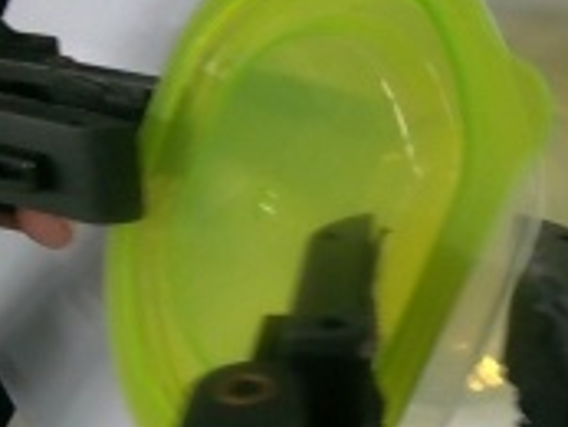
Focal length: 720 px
Not the pixel distance, the real one: how far is the point at 100,27 from the point at 431,87? Measure in meters. Just the number.

0.318

How far is the point at 379,34 away from the point at 211,129? Measure in meters. Just the number.

0.058

Determine whether the point at 87,149 is located at a distance greater than 0.07 metres from the camera. Yes or no?

Yes.

Is the point at 431,87 or the point at 211,129 the nearer one?

point at 431,87

Range to the point at 228,188? Measure in meters. Just the number.

0.149

